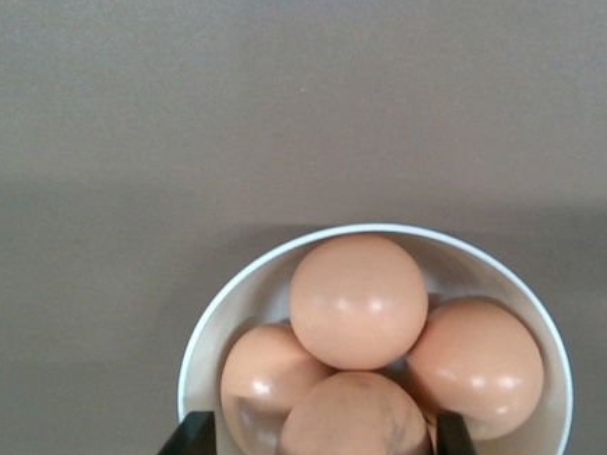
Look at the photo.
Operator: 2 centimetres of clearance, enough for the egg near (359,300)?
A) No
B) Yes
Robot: A)
